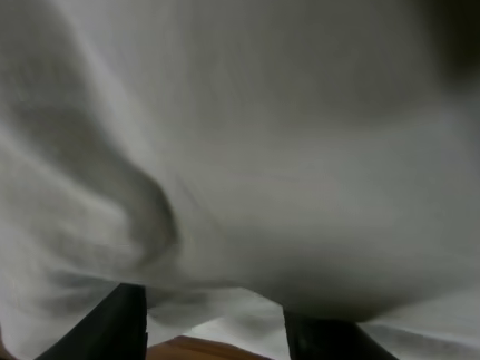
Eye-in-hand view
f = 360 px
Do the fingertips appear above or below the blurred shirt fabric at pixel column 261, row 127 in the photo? below
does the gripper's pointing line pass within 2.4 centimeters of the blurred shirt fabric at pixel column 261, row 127 no
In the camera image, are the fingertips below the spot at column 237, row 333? no
